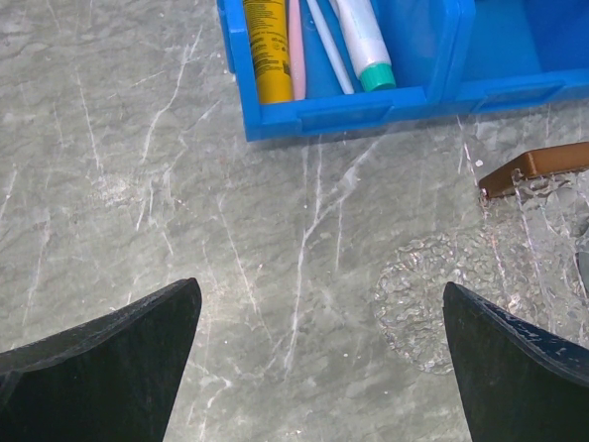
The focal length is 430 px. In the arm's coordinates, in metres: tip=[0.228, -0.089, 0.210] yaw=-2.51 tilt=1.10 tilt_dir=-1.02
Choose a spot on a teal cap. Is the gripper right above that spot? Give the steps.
Teal cap: pixel (377, 79)
Going straight down, the gripper lands at: (286, 312)
Offset right in the image ≈ 0.063 m
Offset up in the image ≈ 0.187 m
Image right, in the arm's axes = (cos(yaw), sin(yaw)) = (cos(-2.51), sin(-2.51)) = (-0.807, -0.590)
Image up, in the arm's axes = (-sin(yaw), cos(yaw)) = (0.590, -0.807)
Move = offset right · image right + offset up · image up = 0.063 · (-0.807, -0.590) + 0.187 · (0.590, -0.807) = (0.059, -0.188) m
Target = tip + move = (0.228, -0.089) + (0.059, -0.188) = (0.287, -0.277) m
Length of the move = √(0.059² + (-0.188)²) = 0.197 m
Lined up (within 0.02 m)? 0.197 ≥ 0.02, so no
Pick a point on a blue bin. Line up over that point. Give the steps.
Blue bin: pixel (488, 55)
Going straight down, the gripper lands at: (286, 312)
Offset right in the image ≈ 0.181 m
Offset up in the image ≈ 0.246 m
Image right, in the arm's axes = (cos(yaw), sin(yaw)) = (cos(-2.51), sin(-2.51)) = (-0.807, -0.590)
Image up, in the arm's axes = (-sin(yaw), cos(yaw)) = (0.590, -0.807)
Move = offset right · image right + offset up · image up = 0.181 · (-0.807, -0.590) + 0.246 · (0.590, -0.807) = (-0.001, -0.305) m
Target = tip + move = (0.228, -0.089) + (-0.001, -0.305) = (0.227, -0.394) m
Length of the move = √((-0.001)² + (-0.305)²) = 0.305 m
Lined up before moving (within 0.02 m)? 0.305 ≥ 0.02, so no
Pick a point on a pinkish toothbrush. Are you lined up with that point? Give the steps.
Pinkish toothbrush: pixel (295, 24)
Going straight down, the gripper lands at: (286, 312)
Offset right in the image ≈ -0.003 m
Offset up in the image ≈ 0.246 m
Image right, in the arm's axes = (cos(yaw), sin(yaw)) = (cos(-2.51), sin(-2.51)) = (-0.807, -0.590)
Image up, in the arm's axes = (-sin(yaw), cos(yaw)) = (0.590, -0.807)
Move = offset right · image right + offset up · image up = -0.003 · (-0.807, -0.590) + 0.246 · (0.590, -0.807) = (0.148, -0.197) m
Target = tip + move = (0.228, -0.089) + (0.148, -0.197) = (0.376, -0.286) m
Length of the move = √(0.148² + (-0.197)²) = 0.246 m
Lined up (within 0.02 m)? 0.246 ≥ 0.02, so no
